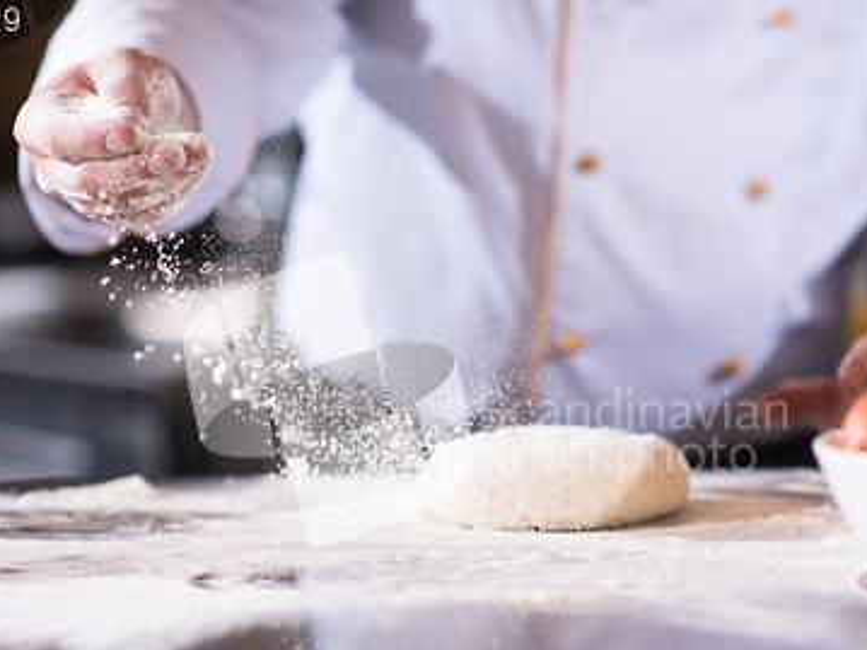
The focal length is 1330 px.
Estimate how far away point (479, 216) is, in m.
1.05
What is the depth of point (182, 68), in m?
0.89
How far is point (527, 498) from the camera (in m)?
0.71
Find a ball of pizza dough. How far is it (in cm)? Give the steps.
Location: (554, 479)
Opposite edges: (421, 482), (687, 474)
Apparent span = √((687 − 421)² + (482 − 474)²) = 266 px
True span ≈ 14.3 cm
Distance from the camera = focal length × true span ÷ apparent span = 1330 × 14.3 ÷ 266 = 71.5 cm
